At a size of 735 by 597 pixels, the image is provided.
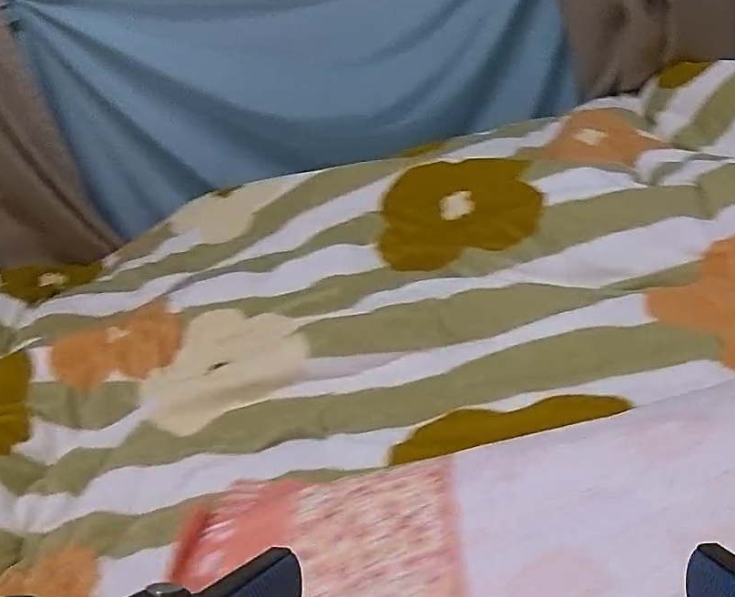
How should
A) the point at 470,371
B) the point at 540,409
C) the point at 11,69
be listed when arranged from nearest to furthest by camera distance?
the point at 540,409
the point at 470,371
the point at 11,69

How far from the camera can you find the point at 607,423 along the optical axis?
0.41 meters

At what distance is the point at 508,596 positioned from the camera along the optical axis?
1.093ft

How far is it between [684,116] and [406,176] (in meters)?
0.52

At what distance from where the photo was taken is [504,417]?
0.70 metres

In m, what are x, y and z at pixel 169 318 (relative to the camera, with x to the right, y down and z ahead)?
(-0.313, 0.023, 1.045)

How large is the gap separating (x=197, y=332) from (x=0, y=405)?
34.2cm

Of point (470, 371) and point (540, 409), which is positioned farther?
point (470, 371)

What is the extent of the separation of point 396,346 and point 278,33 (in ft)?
2.96

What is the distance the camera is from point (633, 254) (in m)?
0.83

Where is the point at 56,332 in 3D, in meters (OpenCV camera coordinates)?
(-0.540, 0.040, 1.087)

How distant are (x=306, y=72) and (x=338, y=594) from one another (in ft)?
4.25

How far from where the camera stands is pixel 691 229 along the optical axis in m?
0.82

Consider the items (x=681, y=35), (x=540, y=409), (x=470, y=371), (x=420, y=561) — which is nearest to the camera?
(x=420, y=561)

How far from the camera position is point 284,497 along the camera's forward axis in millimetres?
453

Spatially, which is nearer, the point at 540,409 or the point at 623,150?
the point at 540,409

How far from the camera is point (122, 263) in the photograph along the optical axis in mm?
1391

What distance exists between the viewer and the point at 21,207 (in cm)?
142.2

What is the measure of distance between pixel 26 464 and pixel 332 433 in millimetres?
480

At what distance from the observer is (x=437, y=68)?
1.47 meters

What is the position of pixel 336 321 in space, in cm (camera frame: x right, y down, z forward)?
(-4.1, 3.0, 90.0)

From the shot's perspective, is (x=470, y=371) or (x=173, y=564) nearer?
(x=173, y=564)

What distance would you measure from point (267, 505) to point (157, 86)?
1263mm
